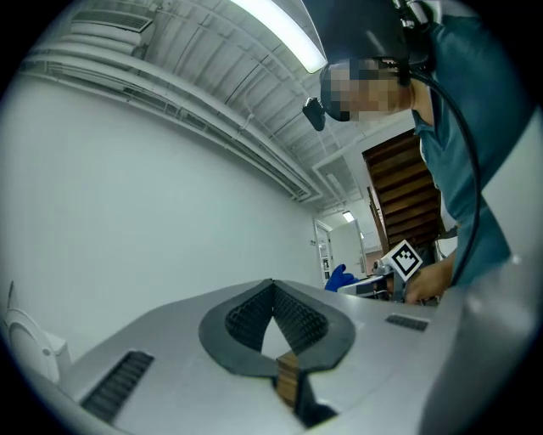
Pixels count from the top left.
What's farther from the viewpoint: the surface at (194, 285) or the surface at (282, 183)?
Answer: the surface at (282, 183)
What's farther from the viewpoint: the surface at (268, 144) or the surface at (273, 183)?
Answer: the surface at (273, 183)
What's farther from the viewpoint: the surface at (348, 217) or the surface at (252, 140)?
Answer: the surface at (348, 217)
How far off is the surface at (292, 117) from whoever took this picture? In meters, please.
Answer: 1.3 m
